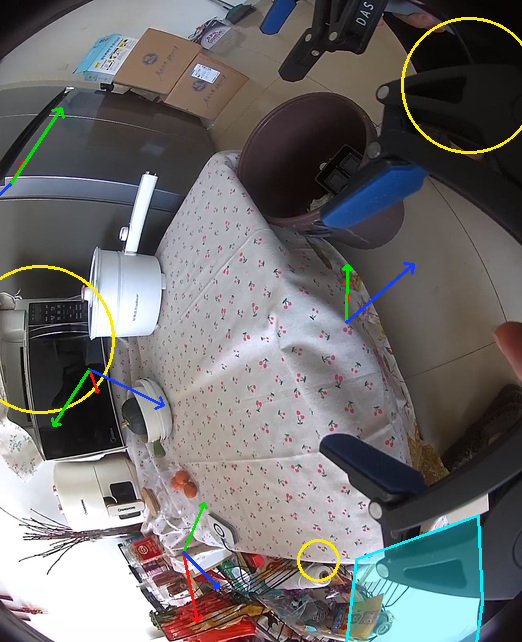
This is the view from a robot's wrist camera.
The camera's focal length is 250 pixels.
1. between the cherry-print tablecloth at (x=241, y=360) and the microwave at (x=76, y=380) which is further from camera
The microwave.
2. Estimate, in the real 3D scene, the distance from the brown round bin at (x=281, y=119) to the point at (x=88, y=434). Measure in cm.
Approximately 84.2 centimetres.
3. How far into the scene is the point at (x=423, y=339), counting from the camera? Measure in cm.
Approximately 42.9 centimetres.
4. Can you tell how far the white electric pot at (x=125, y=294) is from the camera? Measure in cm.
Approximately 49.3 centimetres.
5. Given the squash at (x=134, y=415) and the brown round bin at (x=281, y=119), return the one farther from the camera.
The squash.
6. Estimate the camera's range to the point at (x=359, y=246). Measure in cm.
Approximately 48.3 centimetres.
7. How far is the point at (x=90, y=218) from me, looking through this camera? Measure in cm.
Approximately 53.3 centimetres.
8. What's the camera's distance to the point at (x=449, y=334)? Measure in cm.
Approximately 38.6 centimetres.
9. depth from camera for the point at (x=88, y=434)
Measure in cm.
Approximately 50.3 centimetres.
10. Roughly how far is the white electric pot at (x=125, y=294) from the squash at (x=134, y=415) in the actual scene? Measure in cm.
Approximately 29.2 centimetres.
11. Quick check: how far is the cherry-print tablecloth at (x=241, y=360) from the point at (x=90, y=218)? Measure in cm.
Approximately 59.7 centimetres.
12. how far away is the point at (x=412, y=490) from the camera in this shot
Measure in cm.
Approximately 5.4 centimetres.
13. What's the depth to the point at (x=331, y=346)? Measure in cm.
Approximately 28.7 centimetres.
